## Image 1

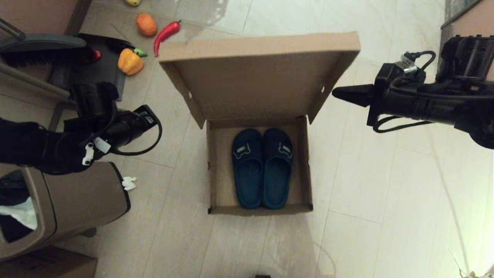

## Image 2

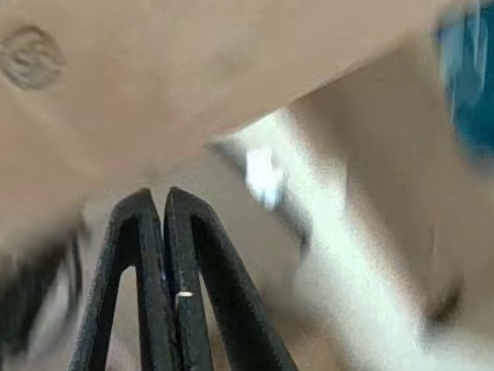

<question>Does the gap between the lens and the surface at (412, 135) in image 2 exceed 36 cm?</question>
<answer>yes</answer>
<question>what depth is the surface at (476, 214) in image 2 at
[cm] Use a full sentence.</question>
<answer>The surface at (476, 214) in image 2 is at a depth of 58.6 cm.</answer>
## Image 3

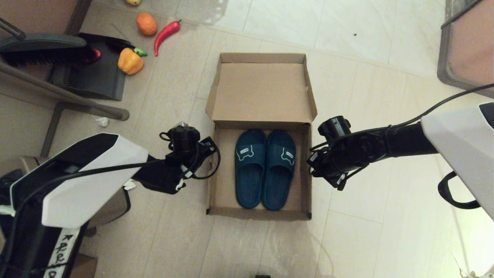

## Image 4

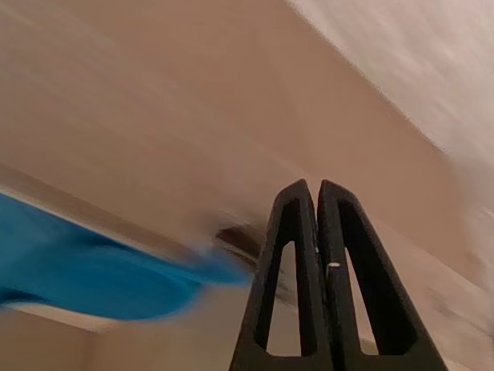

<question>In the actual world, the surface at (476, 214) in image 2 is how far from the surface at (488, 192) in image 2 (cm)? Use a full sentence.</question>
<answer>The surface at (476, 214) in image 2 and the surface at (488, 192) in image 2 are 2.0 cm apart.</answer>
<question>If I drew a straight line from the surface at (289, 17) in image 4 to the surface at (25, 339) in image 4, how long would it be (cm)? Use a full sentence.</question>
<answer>The real-world distance between the surface at (289, 17) in image 4 and the surface at (25, 339) in image 4 is approximately 31.0 cm.</answer>
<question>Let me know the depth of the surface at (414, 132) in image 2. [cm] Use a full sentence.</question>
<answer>The camera sees the surface at (414, 132) in image 2 at a depth of 55.9 cm.</answer>
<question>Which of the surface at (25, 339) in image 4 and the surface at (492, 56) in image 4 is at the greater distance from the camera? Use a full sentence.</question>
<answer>Given the surface at (25, 339) in image 4 and the surface at (492, 56) in image 4, the farther one from the lens is the surface at (25, 339) in image 4.</answer>
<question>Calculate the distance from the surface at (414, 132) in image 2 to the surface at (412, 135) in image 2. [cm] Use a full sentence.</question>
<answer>The direct distance between the surface at (414, 132) in image 2 and the surface at (412, 135) in image 2 works out to 0.2 cm.</answer>
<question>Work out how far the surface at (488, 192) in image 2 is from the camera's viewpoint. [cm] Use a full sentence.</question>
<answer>In camera coordinates, the surface at (488, 192) in image 2 has a depth of 58.7 cm.</answer>
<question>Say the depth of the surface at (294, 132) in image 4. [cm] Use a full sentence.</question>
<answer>The surface at (294, 132) in image 4 appears at a camera distance of 16.6 cm.</answer>
